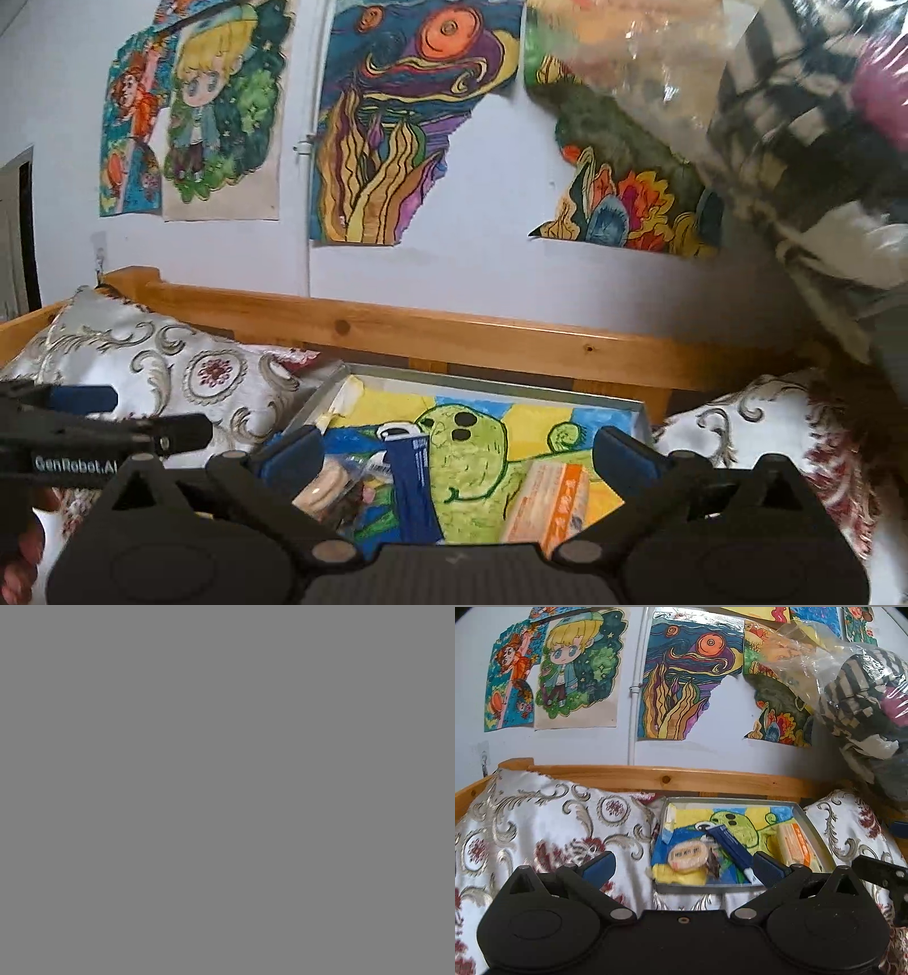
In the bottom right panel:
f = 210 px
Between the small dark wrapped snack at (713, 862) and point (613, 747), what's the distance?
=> Around 15.0in, point to point.
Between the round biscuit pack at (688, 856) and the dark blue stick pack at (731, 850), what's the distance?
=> Around 3.7in, point to point.
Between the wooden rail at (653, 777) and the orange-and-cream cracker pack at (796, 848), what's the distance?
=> Around 13.8in, point to point.
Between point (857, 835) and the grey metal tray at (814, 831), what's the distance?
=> Around 4.5in, point to point.
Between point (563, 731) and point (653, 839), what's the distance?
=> Around 15.4in, point to point.
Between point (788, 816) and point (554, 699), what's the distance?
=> Around 28.0in, point to point.
